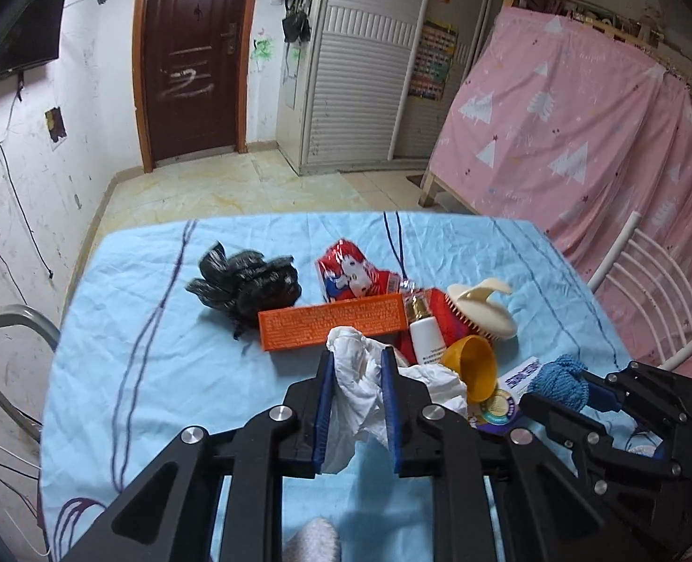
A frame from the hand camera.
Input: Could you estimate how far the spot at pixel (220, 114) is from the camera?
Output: 186.1 cm
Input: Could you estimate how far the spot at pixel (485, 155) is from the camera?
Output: 131.2 cm
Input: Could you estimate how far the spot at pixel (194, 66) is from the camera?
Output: 148.1 cm
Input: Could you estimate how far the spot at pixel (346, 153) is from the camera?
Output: 197.7 cm
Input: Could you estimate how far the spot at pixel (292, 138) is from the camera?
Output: 187.5 cm
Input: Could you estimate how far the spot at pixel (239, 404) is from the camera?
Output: 15.3 cm
